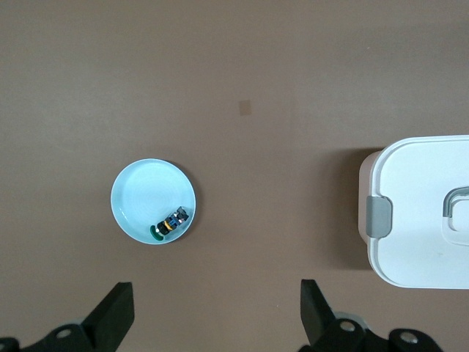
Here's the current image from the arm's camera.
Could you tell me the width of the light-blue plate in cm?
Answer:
18.3 centimeters.
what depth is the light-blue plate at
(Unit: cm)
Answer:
61.3 centimeters.
